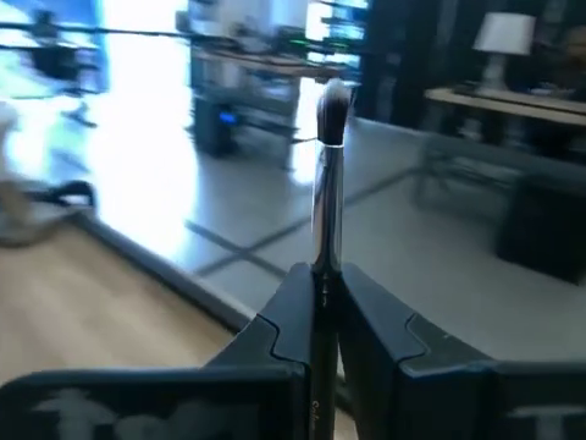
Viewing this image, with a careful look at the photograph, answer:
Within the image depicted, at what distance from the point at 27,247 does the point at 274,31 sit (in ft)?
12.01

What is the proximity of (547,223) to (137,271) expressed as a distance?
89.38 inches

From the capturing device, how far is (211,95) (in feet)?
11.33

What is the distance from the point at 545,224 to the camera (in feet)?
7.02

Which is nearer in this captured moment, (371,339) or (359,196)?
(371,339)

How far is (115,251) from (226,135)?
120.94 inches

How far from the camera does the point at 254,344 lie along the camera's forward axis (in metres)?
0.07

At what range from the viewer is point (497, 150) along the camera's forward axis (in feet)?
7.83

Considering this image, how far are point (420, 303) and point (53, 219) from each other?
1.67 meters

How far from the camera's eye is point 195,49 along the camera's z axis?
3.75 metres

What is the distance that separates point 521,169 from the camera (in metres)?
2.29

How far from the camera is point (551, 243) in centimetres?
214.5

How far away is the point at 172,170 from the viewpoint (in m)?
3.13

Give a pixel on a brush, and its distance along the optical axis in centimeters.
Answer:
[330, 183], 9.6 centimeters

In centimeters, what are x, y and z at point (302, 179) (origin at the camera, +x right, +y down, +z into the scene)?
(7.3, -32.9, 319.1)

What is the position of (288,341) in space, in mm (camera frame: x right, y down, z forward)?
(-1, 20, 65)

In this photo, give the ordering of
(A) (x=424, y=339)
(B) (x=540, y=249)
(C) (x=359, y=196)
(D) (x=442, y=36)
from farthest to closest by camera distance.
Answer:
1. (D) (x=442, y=36)
2. (C) (x=359, y=196)
3. (B) (x=540, y=249)
4. (A) (x=424, y=339)

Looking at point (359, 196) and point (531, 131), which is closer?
point (531, 131)
